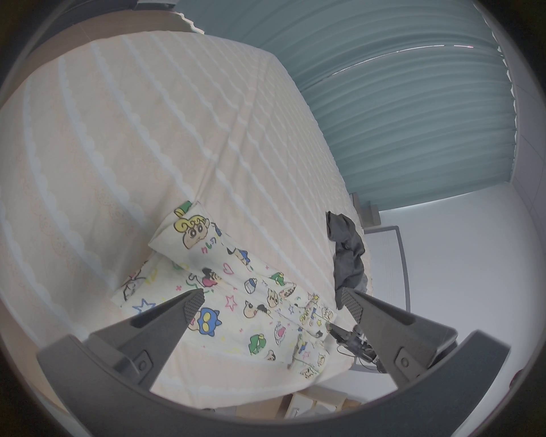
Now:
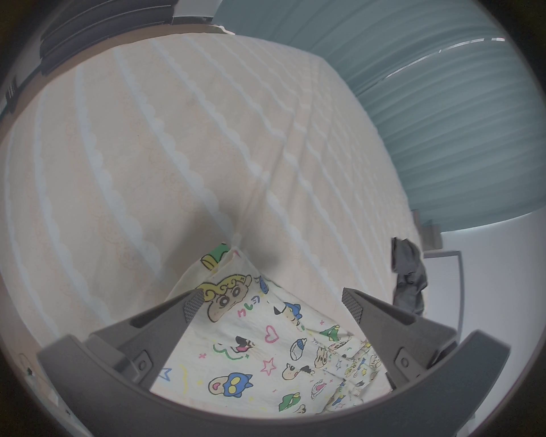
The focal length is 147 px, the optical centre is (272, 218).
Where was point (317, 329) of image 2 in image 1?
[265, 273]
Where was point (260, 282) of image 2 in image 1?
[215, 226]
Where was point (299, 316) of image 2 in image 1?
[248, 260]
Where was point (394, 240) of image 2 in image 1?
[328, 213]
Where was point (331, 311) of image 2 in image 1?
[275, 263]
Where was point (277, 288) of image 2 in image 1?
[228, 237]
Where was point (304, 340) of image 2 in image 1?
[255, 280]
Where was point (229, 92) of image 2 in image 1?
[187, 92]
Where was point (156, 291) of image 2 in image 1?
[140, 239]
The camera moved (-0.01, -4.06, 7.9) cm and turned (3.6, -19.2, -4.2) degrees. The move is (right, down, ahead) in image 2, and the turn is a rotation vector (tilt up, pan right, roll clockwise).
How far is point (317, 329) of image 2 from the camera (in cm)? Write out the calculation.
Match in image 1: (265, 273)
Lens distortion: too large to triangulate
Estimated depth ≈ 18.3 cm
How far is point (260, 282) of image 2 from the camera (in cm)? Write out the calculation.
Match in image 1: (215, 226)
Lens distortion: small
With the camera's turn undone = (215, 226) rotated by (-3.6, 19.2, 4.2) degrees = (266, 232)
Shift in y = 232 − 282 = -50 px
Pixels from centre = 232 − 218 = 14 px
Depth = (focal length × move down − pixels from centre × move ahead) ÷ shift = (147 × (-4.06) − 14 × 7.9) ÷ (-50) = (-596.82 − 110.6) ÷ (-50) = -707.42 ÷ (-50) = 14.1 cm
